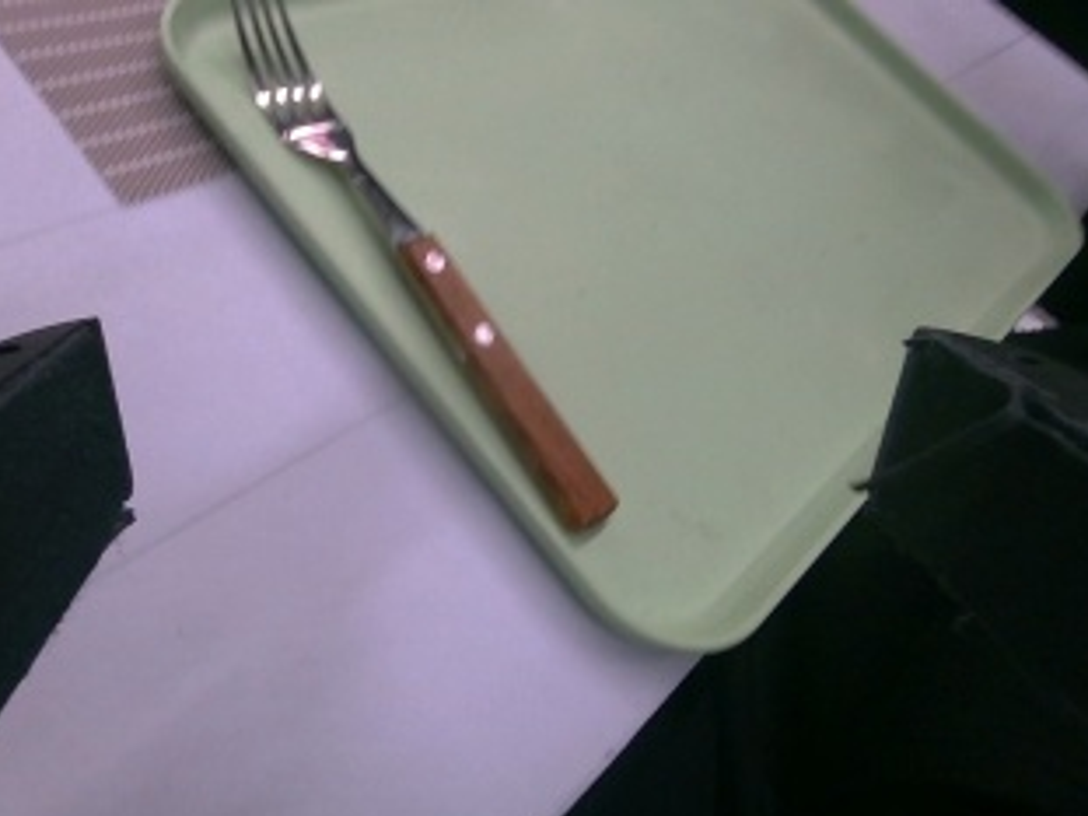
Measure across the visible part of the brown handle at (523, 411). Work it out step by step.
True span ≈ 9.9 cm
Edges: (411, 242), (597, 522)
Apparent span = √((597 − 411)² + (522 − 242)²) = 336 px
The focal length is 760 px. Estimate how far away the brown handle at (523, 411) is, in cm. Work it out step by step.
Distance from the camera = focal length × true span ÷ apparent span = 760 × 9.9 ÷ 336 = 22.4 cm
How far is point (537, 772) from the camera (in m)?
0.178
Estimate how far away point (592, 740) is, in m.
0.186
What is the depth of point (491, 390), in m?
0.215
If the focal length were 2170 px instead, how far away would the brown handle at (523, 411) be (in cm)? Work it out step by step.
Distance from the camera = focal length × true span ÷ apparent span = 2170 × 9.9 ÷ 336 = 63.9 cm
